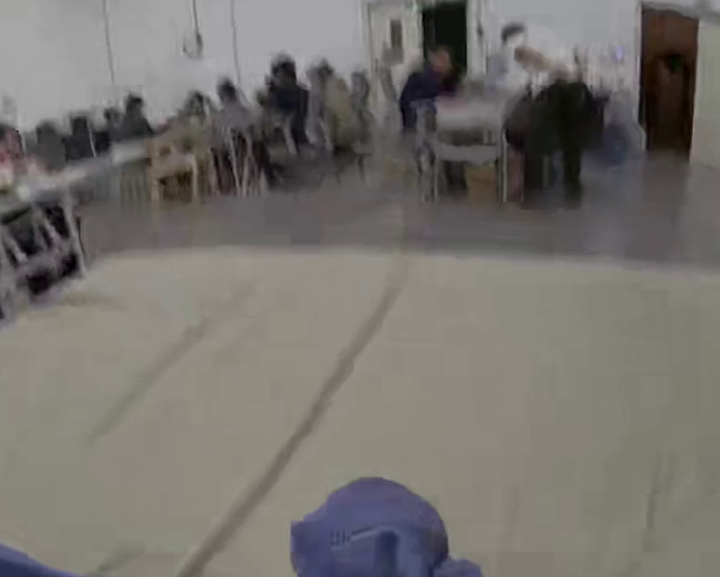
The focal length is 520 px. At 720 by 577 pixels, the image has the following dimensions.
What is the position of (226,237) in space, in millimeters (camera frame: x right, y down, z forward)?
(-980, -387, 3773)

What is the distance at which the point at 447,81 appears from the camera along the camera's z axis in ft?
13.243

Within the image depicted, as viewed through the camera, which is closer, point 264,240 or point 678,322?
point 678,322

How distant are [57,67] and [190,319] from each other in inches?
390.70

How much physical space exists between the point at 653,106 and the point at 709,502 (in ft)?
22.746

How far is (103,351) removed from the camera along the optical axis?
3.199ft

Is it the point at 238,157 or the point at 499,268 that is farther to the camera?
the point at 238,157

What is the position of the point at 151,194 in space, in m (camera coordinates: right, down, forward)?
(-2.299, -1.077, 5.483)

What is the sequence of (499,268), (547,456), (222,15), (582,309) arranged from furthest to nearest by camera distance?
(222,15) > (499,268) > (582,309) > (547,456)

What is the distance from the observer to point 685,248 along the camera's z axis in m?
2.831

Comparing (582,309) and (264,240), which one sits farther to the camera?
(264,240)

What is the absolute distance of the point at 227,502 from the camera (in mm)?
556

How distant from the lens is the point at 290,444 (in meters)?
0.643

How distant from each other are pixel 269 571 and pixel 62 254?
1885 mm

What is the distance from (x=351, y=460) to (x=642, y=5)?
7.135 meters

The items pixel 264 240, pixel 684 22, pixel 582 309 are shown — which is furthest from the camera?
pixel 684 22

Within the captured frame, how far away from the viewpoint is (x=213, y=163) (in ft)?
17.911

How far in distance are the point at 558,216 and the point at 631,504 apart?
3365 mm

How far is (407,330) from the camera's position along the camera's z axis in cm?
90.5

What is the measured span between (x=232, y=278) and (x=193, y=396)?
520 millimetres

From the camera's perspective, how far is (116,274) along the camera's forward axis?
1446 mm

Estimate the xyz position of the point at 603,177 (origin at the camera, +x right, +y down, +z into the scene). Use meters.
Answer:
(2.430, -1.209, 4.863)

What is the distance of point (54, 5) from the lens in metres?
7.803
